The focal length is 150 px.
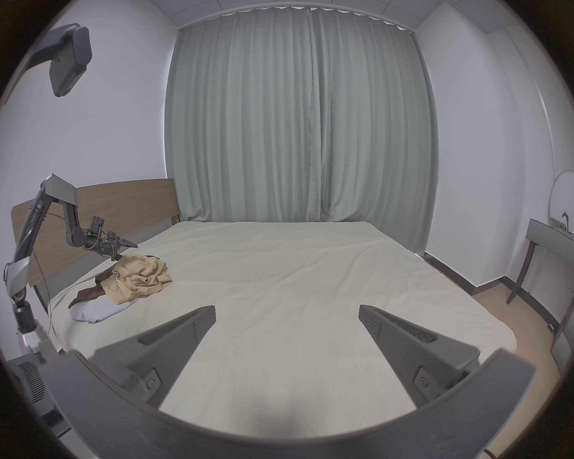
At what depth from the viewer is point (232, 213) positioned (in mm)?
1486

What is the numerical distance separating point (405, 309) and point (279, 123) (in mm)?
1518

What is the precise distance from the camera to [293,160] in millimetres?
1309

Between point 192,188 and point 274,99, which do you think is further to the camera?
point 192,188

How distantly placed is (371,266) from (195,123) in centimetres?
185.4

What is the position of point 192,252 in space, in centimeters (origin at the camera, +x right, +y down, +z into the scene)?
(-55.0, 13.3, 81.2)

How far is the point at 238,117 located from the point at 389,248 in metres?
1.61

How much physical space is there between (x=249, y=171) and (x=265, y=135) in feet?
1.16

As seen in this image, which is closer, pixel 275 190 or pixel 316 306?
pixel 316 306

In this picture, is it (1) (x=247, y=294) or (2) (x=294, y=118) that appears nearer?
(1) (x=247, y=294)

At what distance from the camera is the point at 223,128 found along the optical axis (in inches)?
48.51

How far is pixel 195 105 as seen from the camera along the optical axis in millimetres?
1135

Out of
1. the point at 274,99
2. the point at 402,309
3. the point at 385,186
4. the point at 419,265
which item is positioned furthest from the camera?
the point at 385,186

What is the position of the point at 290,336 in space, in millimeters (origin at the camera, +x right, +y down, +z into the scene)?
(11, 273, 350)

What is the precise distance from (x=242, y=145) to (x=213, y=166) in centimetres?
34.1

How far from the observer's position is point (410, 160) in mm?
1171

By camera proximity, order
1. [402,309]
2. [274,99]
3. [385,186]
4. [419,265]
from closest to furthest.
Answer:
[402,309] < [419,265] < [274,99] < [385,186]

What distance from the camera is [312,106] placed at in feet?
3.65

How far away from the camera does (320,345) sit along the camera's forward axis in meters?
0.32

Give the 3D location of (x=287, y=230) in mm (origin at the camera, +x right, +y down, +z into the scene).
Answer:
(4, 4, 1212)

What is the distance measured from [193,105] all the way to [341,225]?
6.061 feet

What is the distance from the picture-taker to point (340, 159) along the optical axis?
1258 millimetres

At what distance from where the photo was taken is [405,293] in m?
0.45
